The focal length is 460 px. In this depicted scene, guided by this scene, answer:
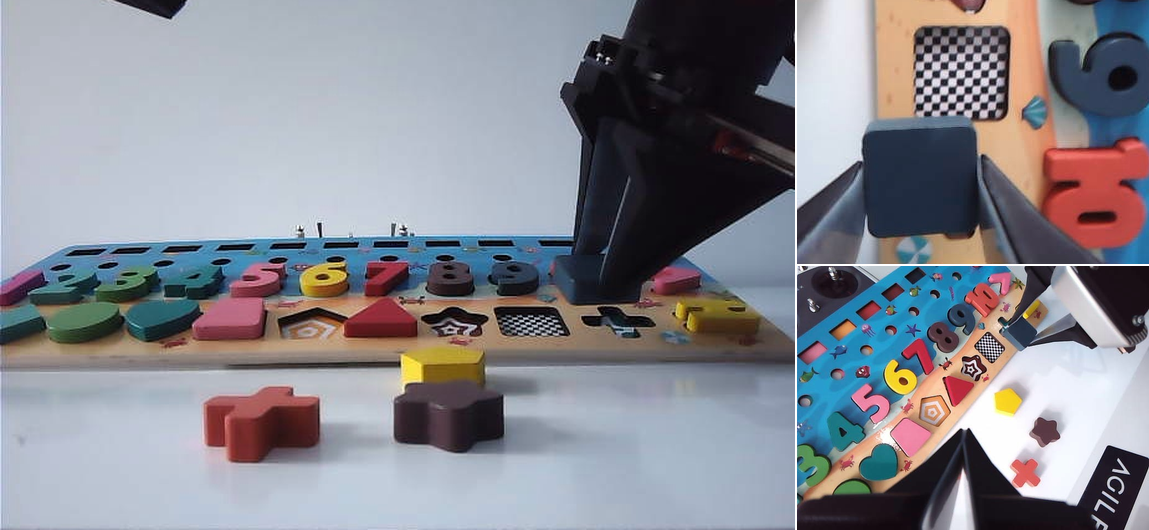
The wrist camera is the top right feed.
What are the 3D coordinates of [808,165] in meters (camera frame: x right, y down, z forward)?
(-0.060, 0.012, 0.168)

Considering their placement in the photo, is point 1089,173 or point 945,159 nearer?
point 945,159

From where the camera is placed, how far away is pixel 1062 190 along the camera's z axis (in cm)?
18.1

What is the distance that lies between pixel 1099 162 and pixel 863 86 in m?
0.092

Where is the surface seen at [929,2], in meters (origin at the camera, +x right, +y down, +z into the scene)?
(-0.015, -0.046, 0.160)

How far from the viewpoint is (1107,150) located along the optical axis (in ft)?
0.585

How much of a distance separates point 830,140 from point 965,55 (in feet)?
0.193

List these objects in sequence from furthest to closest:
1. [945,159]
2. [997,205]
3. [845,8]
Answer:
[845,8] > [945,159] > [997,205]

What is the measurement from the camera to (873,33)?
165mm

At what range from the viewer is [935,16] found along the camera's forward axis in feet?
0.527

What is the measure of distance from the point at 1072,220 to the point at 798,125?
10.9cm

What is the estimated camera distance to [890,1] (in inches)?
6.19

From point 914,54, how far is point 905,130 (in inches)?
2.31

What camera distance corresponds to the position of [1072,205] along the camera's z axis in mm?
181

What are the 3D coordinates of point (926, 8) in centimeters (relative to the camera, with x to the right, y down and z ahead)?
(-1.6, -4.4, 16.0)

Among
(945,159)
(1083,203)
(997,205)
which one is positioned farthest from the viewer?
(1083,203)

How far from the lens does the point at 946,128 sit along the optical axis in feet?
0.373

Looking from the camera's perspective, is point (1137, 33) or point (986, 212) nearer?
point (986, 212)

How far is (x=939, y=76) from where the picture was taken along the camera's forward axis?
168mm

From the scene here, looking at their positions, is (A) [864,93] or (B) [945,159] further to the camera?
(A) [864,93]

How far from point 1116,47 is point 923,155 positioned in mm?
87

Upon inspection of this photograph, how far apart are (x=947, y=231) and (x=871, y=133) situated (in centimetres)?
3.2

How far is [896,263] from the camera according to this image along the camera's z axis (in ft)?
0.605
